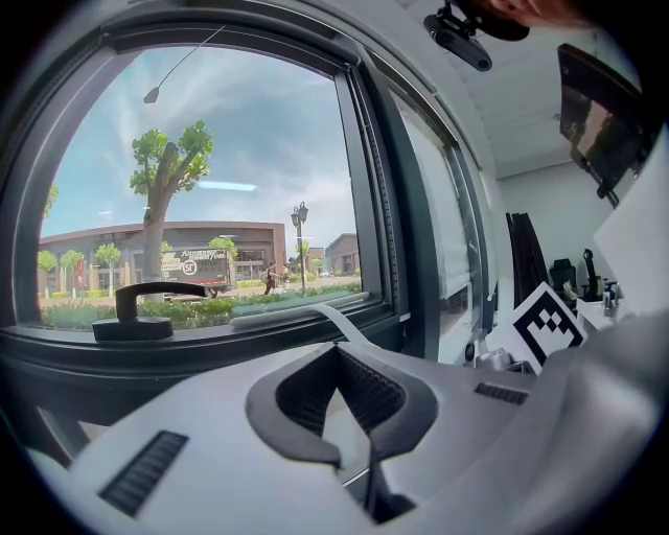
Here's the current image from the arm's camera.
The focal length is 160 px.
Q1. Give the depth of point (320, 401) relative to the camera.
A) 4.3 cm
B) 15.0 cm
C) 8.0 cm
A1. C

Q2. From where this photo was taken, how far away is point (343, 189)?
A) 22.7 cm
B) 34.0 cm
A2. B

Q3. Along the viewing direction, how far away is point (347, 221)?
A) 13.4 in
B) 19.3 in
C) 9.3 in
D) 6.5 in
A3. A

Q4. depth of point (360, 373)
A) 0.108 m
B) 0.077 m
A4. B

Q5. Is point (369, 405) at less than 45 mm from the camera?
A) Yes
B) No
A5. B

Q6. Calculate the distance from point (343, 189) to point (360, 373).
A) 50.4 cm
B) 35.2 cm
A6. B

